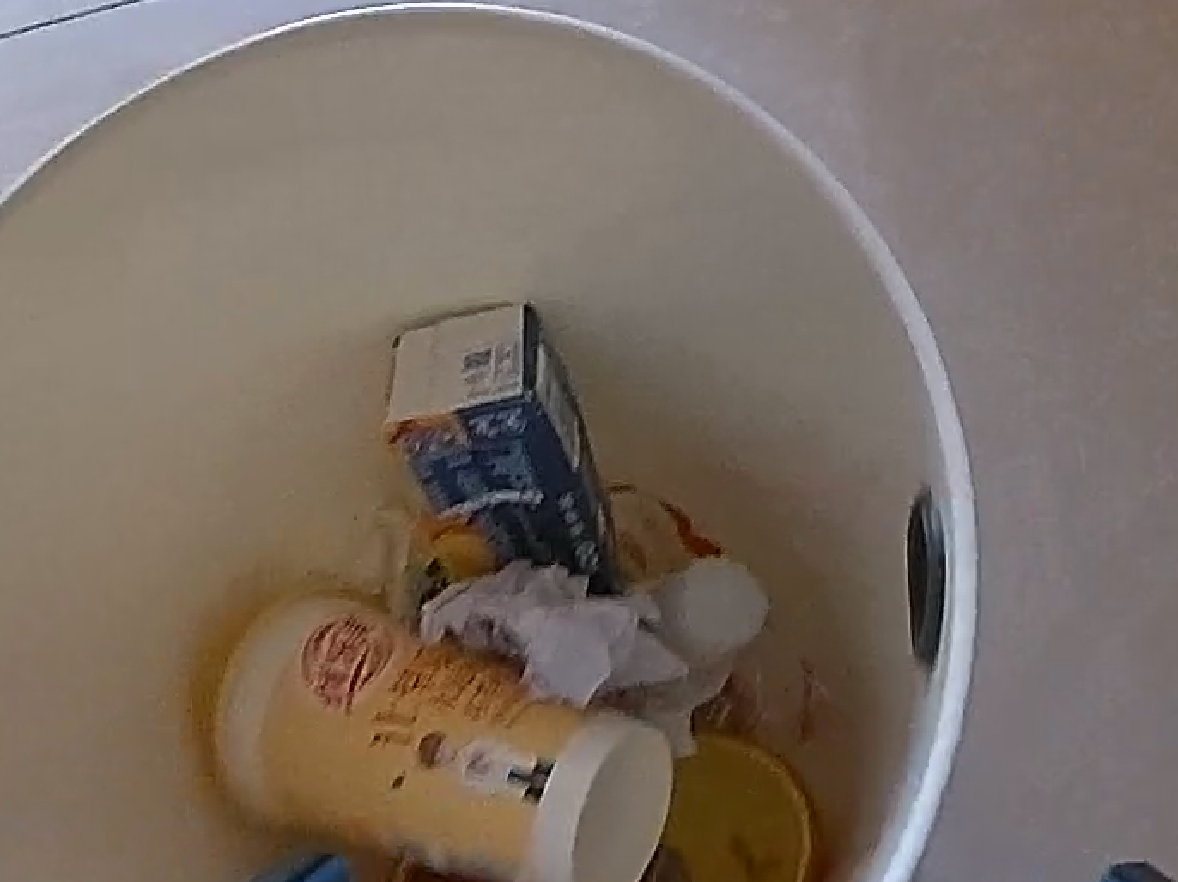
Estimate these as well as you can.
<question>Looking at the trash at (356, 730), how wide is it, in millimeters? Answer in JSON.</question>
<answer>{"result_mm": 61}</answer>
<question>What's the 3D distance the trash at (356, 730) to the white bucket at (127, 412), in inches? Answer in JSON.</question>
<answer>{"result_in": 4.4}</answer>
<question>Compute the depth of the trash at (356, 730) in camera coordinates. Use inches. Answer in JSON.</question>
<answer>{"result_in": 13.9}</answer>
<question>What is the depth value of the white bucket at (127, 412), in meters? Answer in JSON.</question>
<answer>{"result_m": 0.299}</answer>
